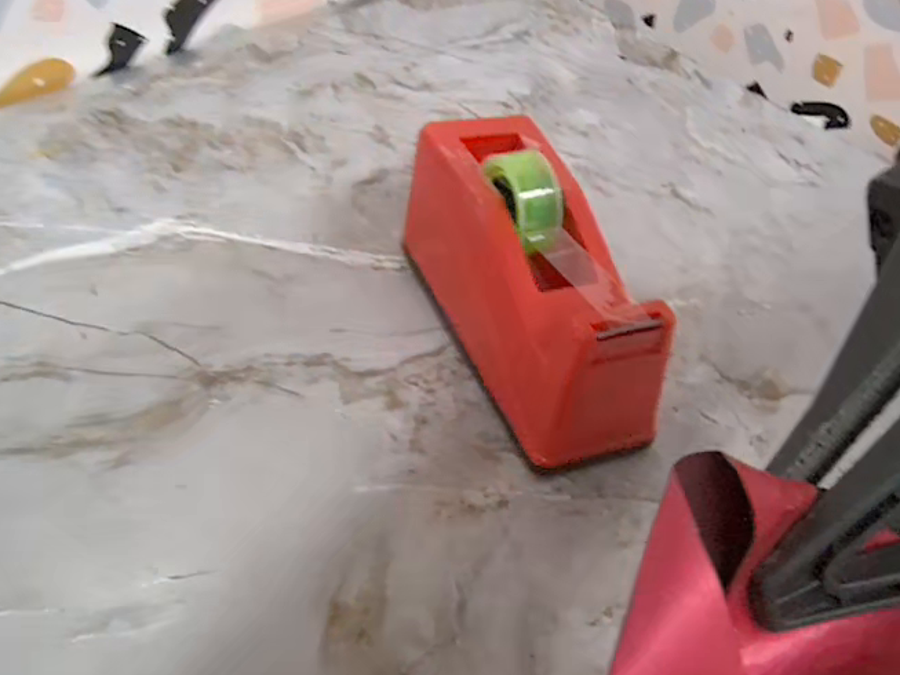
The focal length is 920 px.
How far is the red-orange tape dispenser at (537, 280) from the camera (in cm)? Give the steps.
True size ≈ 16.0 cm
Edges: (445, 123), (637, 449)
Size in pixels = √((637 - 445)² + (449 - 123)²) = 378 px
Depth = focal length × true size / size in pixels = 920 × 16.0 / 378 = 38.9 cm
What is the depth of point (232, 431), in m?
0.365
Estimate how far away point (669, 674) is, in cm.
14.6
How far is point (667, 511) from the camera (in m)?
0.161
